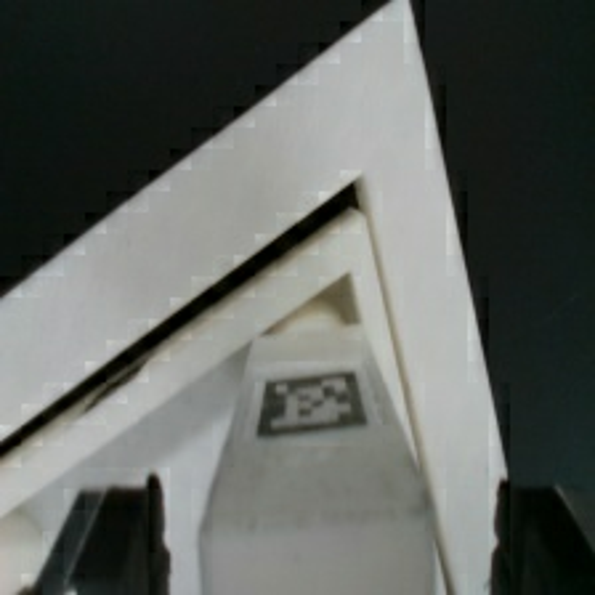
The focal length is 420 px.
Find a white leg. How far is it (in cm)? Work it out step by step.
Position in the image: (314, 439)
Edges: (224, 458), (415, 458)
Size in pixels = 415 - 224 = 191 px
Actual size ~ 3.1 cm
Distance from the camera = focal length * actual size / size in pixels = 420 * 3.1 / 191 = 6.8 cm
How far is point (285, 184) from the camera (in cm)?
10.8
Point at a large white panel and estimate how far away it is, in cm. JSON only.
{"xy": [160, 306], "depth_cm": 11.1}
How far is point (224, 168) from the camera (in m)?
0.108
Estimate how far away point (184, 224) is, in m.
0.109
